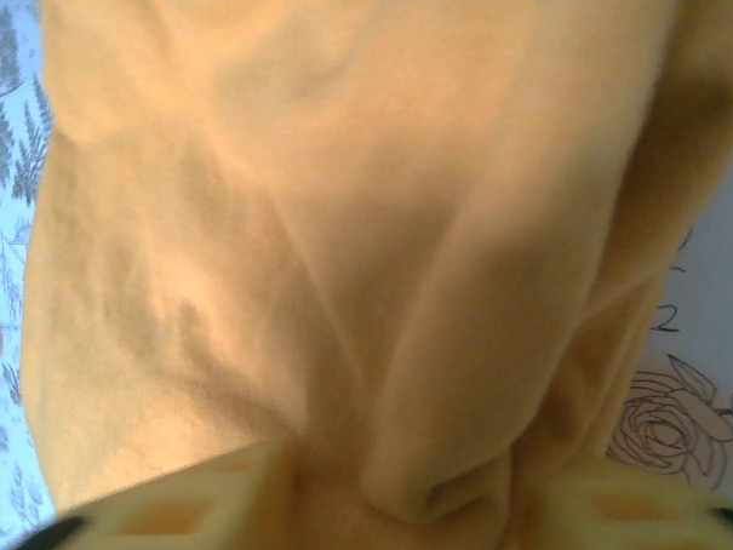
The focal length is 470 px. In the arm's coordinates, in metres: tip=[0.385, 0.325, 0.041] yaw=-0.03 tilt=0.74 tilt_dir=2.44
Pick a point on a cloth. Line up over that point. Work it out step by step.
Cloth: at (299, 177)
Going straight down, the gripper lands at: (397, 460)
Gap right in the picture ≈ -0.011 m
Gap up in the picture ≈ 0.055 m
Picture right, in the arm's axes = (cos(yaw), sin(yaw)) = (cos(-0.03), sin(-0.03)) = (1.000, -0.030)
Picture up, in the arm's axes = (-sin(yaw), cos(yaw)) = (0.030, 1.000)
Move = gap right × picture right + gap up × picture up = -0.011 × (1.000, -0.030) + 0.055 × (0.030, 1.000) = (-0.009, 0.055) m
New position = tip + move = (0.385, 0.325) + (-0.009, 0.055) = (0.376, 0.380) m
Length of the move = √((-0.009)² + 0.055²) = 0.056 m
Lined up already (within 0.02 m)? 0.056 ≥ 0.02, so no
